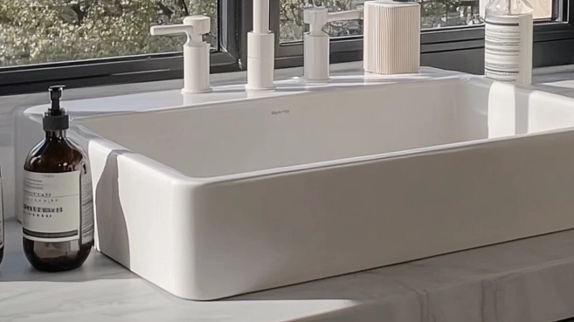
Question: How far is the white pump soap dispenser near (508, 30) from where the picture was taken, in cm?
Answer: 253.1cm

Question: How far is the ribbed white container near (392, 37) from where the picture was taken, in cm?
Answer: 249.4cm

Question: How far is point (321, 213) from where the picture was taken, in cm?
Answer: 194.7cm

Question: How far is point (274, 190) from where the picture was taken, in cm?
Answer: 192.0cm

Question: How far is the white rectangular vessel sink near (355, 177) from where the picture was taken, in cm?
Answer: 196.3cm

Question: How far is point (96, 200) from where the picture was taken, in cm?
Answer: 204.0cm

